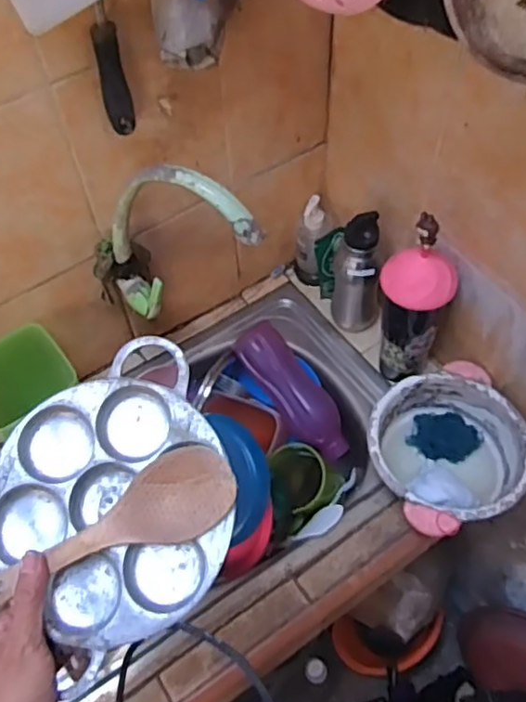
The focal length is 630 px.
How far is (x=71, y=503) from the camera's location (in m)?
0.48

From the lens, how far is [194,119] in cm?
74.3

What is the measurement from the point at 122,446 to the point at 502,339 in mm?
519

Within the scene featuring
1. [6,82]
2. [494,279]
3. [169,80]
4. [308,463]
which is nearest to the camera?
[6,82]

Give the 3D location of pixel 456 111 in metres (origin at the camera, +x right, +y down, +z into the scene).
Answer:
(0.203, -0.255, 0.673)

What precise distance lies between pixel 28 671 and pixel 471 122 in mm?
633

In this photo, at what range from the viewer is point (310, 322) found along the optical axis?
102.5 centimetres

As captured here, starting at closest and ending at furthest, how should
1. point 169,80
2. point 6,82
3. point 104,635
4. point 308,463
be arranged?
point 104,635
point 6,82
point 169,80
point 308,463

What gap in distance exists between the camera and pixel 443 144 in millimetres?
719

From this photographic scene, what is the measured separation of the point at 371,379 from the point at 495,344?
0.20 meters

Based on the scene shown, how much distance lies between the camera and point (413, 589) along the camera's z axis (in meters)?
1.14

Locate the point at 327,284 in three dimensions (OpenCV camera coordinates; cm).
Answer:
(9.8, -10.5, 98.2)

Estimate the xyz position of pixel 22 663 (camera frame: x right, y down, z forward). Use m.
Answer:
(-0.160, 0.205, 0.419)

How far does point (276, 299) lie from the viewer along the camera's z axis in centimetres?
104.7

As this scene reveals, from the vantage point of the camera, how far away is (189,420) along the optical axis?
494 mm

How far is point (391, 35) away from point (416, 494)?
0.54 m

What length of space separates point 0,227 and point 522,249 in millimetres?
571

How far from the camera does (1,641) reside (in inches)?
17.10

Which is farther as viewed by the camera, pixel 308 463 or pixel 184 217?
pixel 308 463

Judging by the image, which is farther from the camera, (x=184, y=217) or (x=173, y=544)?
(x=184, y=217)

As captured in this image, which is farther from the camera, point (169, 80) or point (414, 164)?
point (414, 164)

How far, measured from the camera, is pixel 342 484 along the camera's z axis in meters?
0.95

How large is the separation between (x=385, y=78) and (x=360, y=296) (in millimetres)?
312
